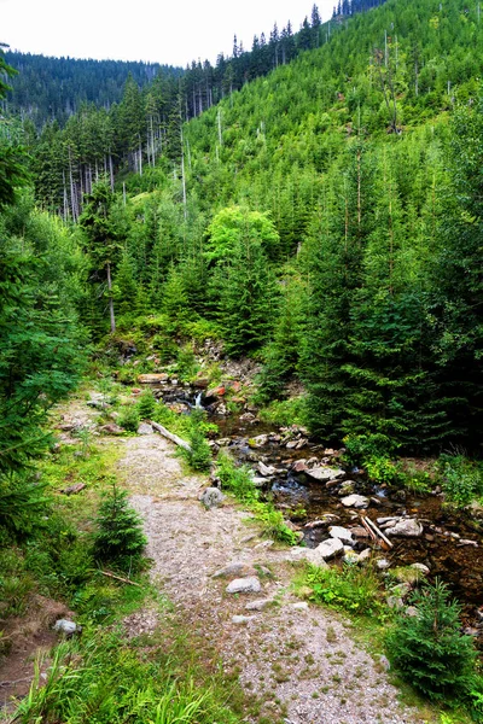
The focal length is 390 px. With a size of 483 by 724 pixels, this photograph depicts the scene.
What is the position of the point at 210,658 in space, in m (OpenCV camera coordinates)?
(-0.45, 4.33, 5.63)

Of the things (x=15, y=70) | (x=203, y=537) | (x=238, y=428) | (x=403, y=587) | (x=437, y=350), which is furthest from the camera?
(x=238, y=428)

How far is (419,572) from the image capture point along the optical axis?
26.5 ft

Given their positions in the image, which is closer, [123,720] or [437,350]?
[123,720]

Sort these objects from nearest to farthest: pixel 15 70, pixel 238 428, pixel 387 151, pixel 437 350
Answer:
pixel 15 70 < pixel 437 350 < pixel 238 428 < pixel 387 151

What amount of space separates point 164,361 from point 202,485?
64.7 feet

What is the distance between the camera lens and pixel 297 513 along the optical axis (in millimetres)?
10953

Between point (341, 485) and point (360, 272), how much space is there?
7.90m

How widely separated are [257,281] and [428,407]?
1441cm

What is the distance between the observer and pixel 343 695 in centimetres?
504

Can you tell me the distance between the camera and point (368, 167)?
564 inches

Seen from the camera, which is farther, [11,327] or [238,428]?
[238,428]

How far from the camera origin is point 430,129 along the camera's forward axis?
4662 centimetres

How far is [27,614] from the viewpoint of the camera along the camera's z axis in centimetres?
557

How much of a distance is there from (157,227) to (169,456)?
3255cm

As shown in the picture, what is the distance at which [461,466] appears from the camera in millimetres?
12273

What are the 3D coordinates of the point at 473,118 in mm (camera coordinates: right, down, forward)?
(7644, -8001, 12688)

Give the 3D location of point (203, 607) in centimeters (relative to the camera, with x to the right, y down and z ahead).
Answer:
(-66, 429, 674)

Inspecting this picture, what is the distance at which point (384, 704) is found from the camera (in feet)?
16.1

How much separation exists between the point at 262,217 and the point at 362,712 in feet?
106

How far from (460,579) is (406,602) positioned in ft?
5.89

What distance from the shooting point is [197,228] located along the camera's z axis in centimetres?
3731

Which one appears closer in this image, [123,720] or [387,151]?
[123,720]
